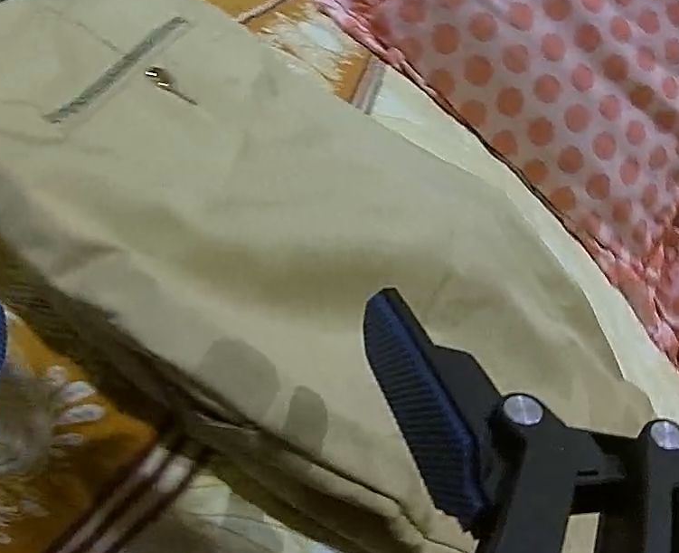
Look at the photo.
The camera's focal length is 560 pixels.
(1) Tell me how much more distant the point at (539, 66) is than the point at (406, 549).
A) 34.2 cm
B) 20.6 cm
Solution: A
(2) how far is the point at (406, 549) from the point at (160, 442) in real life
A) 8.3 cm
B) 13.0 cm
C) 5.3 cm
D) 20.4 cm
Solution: A
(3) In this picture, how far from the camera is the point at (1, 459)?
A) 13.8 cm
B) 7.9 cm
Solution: A
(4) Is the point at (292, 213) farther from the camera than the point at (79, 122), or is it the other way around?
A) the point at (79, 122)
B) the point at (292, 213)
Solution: B
